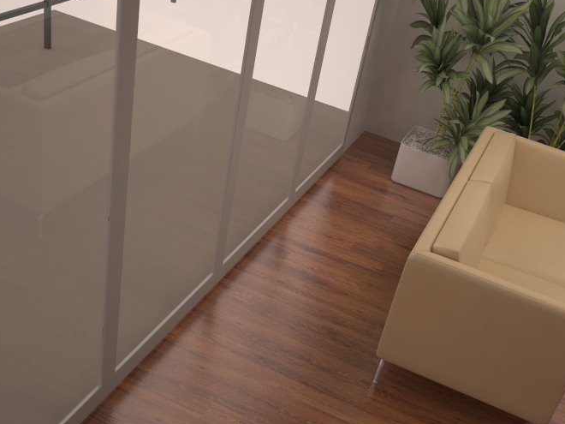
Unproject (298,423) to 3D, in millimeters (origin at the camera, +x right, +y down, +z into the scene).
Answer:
(72, 974, 3434)

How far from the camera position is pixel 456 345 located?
3.45 metres

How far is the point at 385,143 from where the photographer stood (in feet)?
20.4

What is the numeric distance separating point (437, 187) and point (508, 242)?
48.6 inches

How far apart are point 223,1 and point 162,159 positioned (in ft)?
2.21

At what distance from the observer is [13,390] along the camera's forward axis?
262 centimetres

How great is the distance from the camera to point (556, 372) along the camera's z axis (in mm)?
3297

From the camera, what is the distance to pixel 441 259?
3.34 m

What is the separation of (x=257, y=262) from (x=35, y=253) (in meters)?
2.12

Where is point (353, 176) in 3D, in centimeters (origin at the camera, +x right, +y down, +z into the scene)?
(53, -27, 562)

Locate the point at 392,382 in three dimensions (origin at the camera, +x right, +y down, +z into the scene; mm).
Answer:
(557, 864, 3781)

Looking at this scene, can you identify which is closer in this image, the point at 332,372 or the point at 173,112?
the point at 173,112

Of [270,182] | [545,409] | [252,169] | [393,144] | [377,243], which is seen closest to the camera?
[545,409]

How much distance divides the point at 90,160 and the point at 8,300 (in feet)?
1.73

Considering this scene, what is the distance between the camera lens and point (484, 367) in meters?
3.44

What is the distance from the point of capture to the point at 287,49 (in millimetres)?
3933

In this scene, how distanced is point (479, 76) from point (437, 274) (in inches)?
97.6

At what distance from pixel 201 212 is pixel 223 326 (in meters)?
0.66

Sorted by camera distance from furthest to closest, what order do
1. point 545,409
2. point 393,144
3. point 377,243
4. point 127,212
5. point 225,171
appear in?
point 393,144
point 377,243
point 225,171
point 545,409
point 127,212

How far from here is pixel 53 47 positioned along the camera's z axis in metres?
2.18

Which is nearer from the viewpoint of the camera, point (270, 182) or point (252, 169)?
point (252, 169)

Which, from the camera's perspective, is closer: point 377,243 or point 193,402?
point 193,402

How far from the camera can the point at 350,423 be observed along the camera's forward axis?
349 cm
